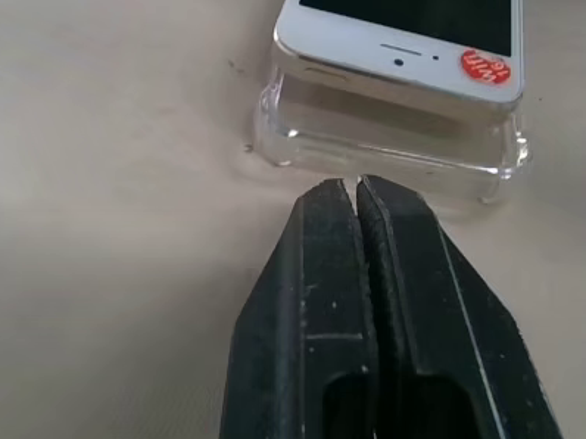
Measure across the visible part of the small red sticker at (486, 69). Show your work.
Actual span ≈ 1.0 cm
Opposite edges: (461, 60), (508, 77)
Apparent span = sqrt((508 - 461)^2 + (77 - 60)^2) = 50 px
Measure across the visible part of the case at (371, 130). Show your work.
Actual span ≈ 6.0 cm
Opposite edges: (257, 108), (527, 162)
Apparent span = sqrt((527 - 257)^2 + (162 - 108)^2) = 275 px
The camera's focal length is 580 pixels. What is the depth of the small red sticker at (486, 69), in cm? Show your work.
Depth = focal length * actual span / apparent span = 580 * 1.0 / 50 = 11.6 cm
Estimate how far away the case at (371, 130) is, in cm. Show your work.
Depth = focal length * actual span / apparent span = 580 * 6.0 / 275 = 12.7 cm
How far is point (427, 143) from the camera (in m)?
0.12
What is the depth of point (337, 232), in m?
0.07
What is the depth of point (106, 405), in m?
0.09
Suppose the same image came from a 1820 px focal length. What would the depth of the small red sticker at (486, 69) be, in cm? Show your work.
Depth = focal length * actual span / apparent span = 1820 * 1.0 / 50 = 36.4 cm
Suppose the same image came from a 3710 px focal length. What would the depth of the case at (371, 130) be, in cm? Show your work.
Depth = focal length * actual span / apparent span = 3710 * 6.0 / 275 = 80.9 cm
